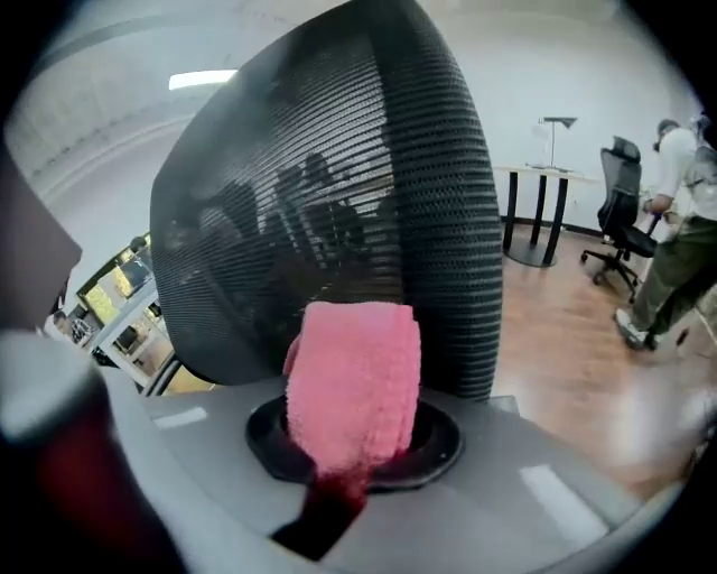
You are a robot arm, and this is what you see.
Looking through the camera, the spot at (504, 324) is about 75.1 centimetres away.
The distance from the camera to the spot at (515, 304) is 81.4 centimetres.
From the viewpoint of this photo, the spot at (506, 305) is 83.3 centimetres away.
